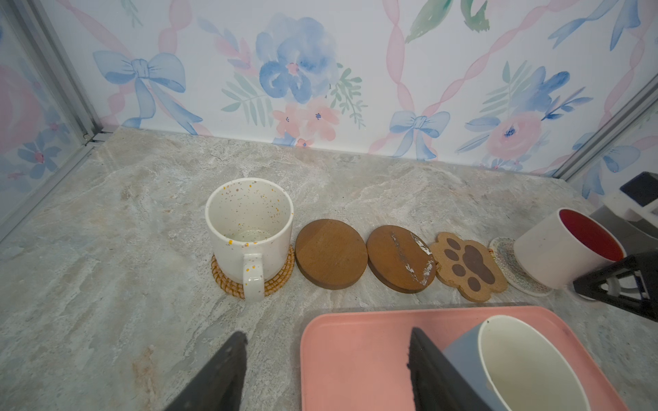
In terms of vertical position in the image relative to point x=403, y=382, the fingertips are further up.
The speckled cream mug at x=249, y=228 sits 249 mm from the gripper's fingertips.
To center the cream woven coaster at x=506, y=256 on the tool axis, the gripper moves 313 mm to the right and 159 mm down.
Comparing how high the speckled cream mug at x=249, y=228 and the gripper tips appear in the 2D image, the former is higher.
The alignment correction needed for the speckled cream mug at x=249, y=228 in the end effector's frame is 104 mm to the left and 79 mm down.
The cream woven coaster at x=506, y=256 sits 434 mm from the gripper's fingertips.
